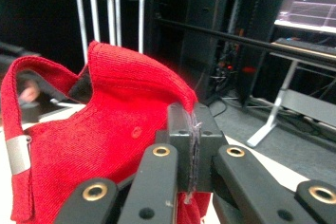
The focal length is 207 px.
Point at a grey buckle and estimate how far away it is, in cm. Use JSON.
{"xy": [18, 154], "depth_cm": 9.7}
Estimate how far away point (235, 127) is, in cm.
180.6
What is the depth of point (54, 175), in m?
0.099
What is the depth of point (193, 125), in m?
0.089
